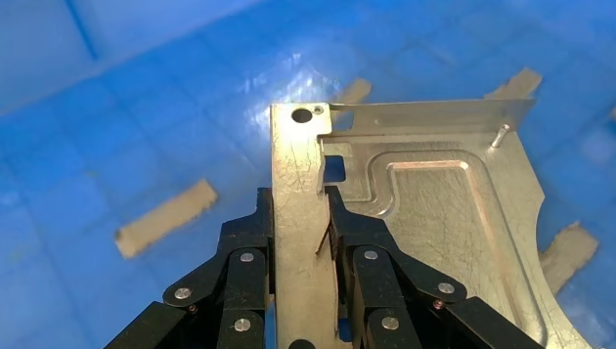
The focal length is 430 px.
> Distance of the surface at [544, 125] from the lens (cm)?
33.8 cm
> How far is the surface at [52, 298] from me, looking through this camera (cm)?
22.9 cm
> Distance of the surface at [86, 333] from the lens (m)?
0.219 m
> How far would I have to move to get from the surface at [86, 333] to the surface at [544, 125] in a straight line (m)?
0.344 m
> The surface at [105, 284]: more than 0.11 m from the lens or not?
yep
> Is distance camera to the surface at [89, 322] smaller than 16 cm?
nope
